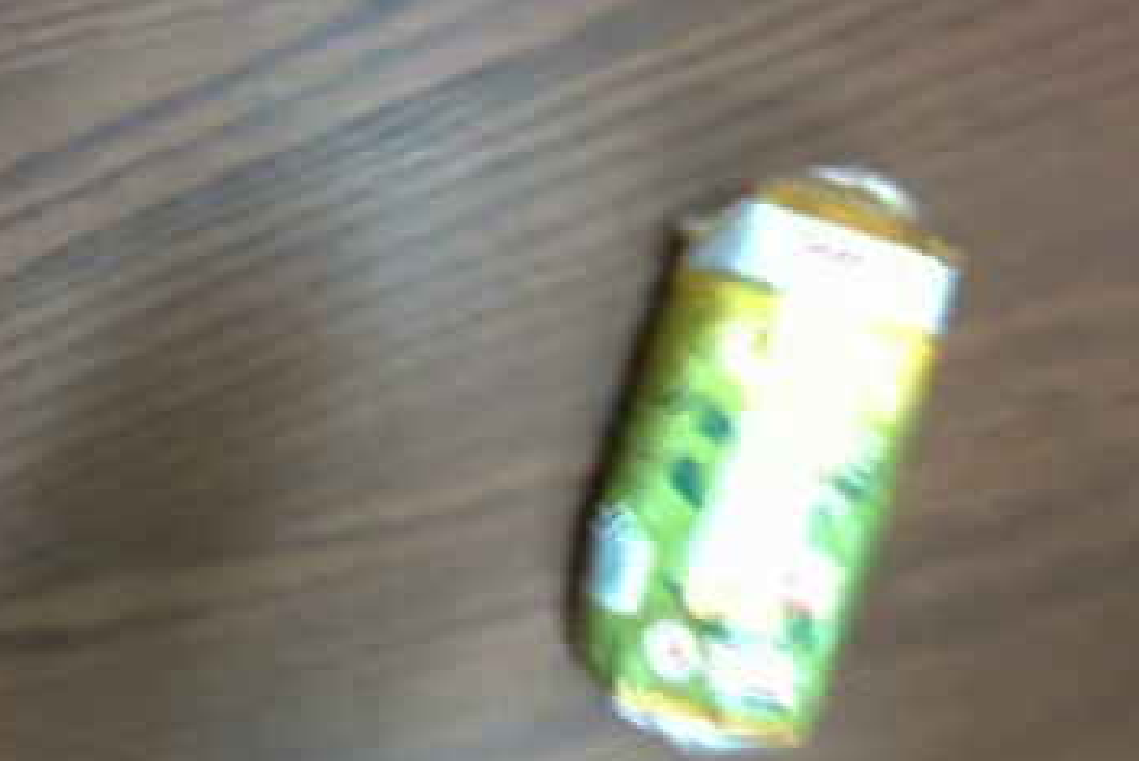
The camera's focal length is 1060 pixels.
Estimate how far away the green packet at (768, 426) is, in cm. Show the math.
True size ≈ 14.6 cm
Endpoints: (667, 737), (851, 171)
Size in pixels = √((851 − 667)² + (737 − 171)²) = 595 px
Depth = focal length × true size / size in pixels = 1060 × 14.6 / 595 = 26.0 cm
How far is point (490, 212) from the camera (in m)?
0.266
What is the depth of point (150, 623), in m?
0.273
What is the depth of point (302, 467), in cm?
27.2
